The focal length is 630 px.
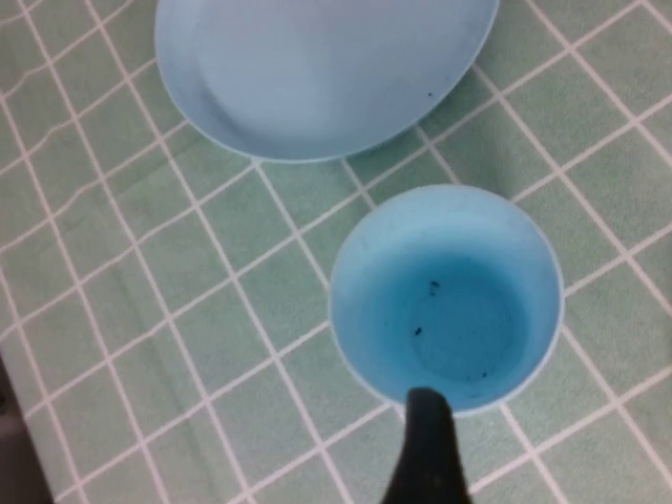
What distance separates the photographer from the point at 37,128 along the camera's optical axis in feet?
1.331

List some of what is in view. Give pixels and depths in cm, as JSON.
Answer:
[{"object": "cup", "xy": [446, 299], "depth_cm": 30.8}, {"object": "plate", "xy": [316, 63], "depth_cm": 35.8}]

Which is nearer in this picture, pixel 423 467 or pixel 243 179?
pixel 423 467

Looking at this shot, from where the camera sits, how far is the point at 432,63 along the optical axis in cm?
33.8

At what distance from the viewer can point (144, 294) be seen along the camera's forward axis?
358mm

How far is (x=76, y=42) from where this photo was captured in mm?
411

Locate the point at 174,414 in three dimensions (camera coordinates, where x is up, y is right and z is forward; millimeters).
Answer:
(-82, -81, 338)

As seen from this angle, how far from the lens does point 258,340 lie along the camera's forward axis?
0.333 m

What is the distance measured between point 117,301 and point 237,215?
85 mm

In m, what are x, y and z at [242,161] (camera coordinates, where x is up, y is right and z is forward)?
(0.056, -0.049, 0.361)

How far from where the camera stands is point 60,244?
15.02 inches

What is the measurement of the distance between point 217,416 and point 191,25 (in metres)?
0.229

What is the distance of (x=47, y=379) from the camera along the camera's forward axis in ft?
1.196

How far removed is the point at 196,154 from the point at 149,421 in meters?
0.152

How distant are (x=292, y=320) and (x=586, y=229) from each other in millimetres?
150

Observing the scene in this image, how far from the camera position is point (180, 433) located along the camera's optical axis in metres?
0.335

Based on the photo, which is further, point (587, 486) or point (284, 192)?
point (284, 192)

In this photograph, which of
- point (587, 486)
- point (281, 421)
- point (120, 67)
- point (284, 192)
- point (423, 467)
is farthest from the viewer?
point (120, 67)
